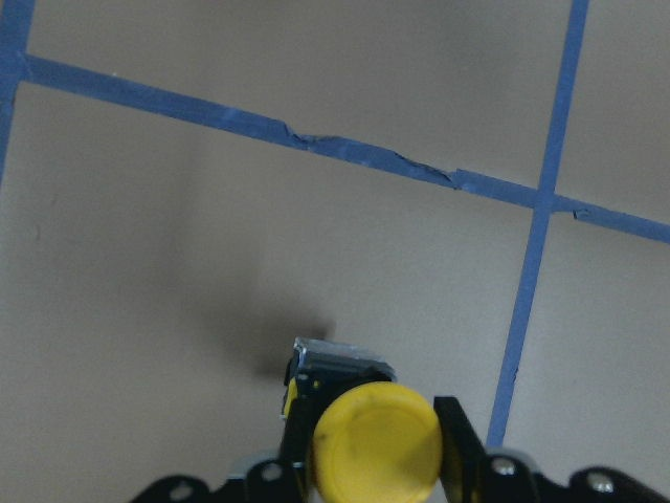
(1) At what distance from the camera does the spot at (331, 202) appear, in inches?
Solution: 8.5 inches
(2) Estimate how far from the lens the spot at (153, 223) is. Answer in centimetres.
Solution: 19.6 centimetres
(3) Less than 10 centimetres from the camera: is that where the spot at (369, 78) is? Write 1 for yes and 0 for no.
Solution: 0
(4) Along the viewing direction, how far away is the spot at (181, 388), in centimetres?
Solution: 20.4 centimetres
